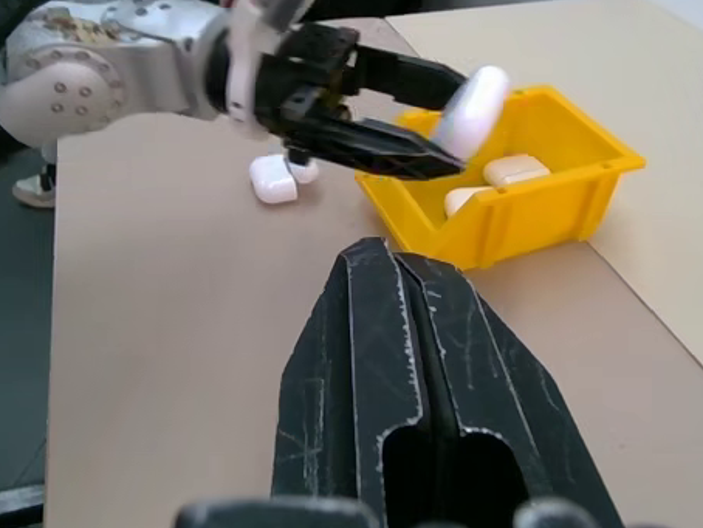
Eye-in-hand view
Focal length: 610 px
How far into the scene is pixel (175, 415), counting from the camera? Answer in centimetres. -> 35.4 centimetres from the camera.
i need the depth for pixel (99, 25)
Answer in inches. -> It's about 11.9 inches away.
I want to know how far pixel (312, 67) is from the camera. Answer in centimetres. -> The camera is 29.1 centimetres from pixel (312, 67).
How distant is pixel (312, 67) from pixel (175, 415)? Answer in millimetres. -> Around 209 millimetres.
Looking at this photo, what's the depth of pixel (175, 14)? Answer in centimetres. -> About 30.6 centimetres from the camera.
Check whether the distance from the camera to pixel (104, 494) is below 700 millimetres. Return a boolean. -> True
